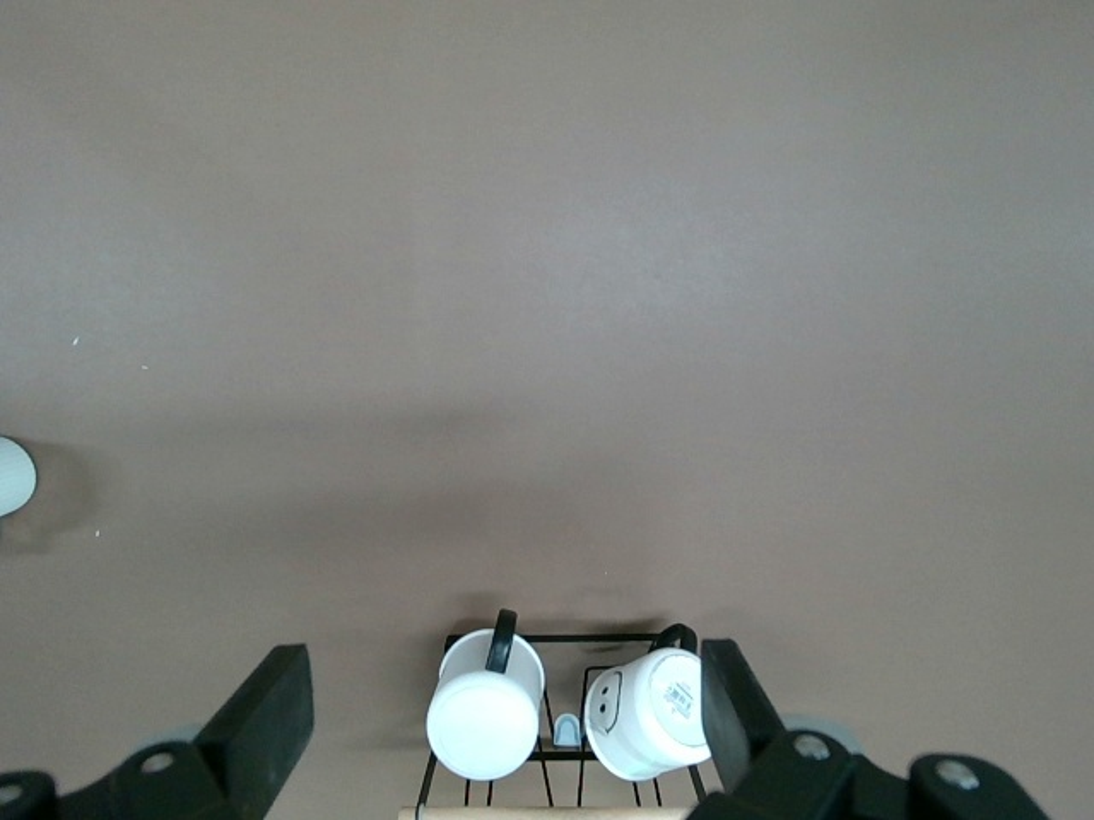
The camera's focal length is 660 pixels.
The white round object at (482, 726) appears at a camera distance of 50.1 cm.
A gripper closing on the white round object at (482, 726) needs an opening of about 8.3 cm.
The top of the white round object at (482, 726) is 16.1 cm above the table.
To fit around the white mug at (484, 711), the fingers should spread 8.1 cm.
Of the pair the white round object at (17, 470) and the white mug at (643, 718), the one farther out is the white round object.
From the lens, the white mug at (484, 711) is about 50.2 cm away.
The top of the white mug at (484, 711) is 16.1 cm above the table.
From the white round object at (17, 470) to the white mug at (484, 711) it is 48.3 cm.
